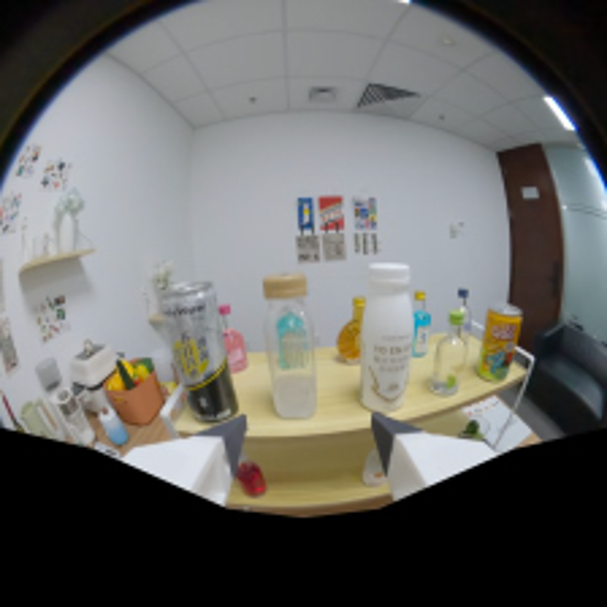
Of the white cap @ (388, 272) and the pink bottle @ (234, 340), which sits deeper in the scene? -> the pink bottle
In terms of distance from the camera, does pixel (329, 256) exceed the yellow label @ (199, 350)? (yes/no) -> yes
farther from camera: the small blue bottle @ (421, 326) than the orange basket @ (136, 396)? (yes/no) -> no
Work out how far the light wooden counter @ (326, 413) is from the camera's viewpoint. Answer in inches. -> 9.1 in
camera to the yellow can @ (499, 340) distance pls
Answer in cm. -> 20.9 cm
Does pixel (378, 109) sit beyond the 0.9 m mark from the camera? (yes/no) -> yes
